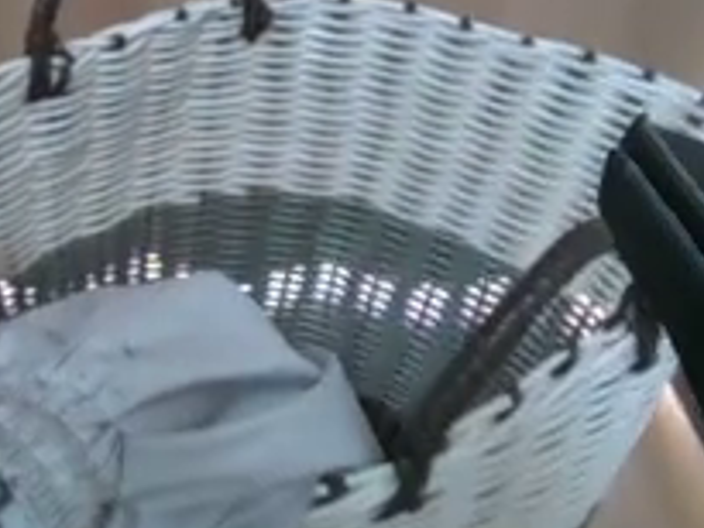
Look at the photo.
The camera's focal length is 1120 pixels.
In the real scene, the spot at pixel (269, 365) and the spot at pixel (379, 94) are separated by 32.9 cm, point to point.
Going straight from the spot at pixel (633, 396) to the spot at pixel (516, 94) covers 22.0 cm.
In camera coordinates, the spot at pixel (262, 210) has a depth of 67.8 cm.
From the look of it, the spot at pixel (520, 183) is 65.1 cm from the camera.
Checking the spot at pixel (269, 365) against the spot at pixel (516, 94), the one with less depth is the spot at pixel (269, 365).
The distance from the camera to the spot at pixel (379, 94) exceeds that to the spot at pixel (633, 396) by 17.2 cm.
In camera coordinates, the spot at pixel (685, 12) has a depth of 87.2 cm.
The segment joining the spot at pixel (685, 12) and the spot at pixel (520, 183) has a length of 30.1 cm.
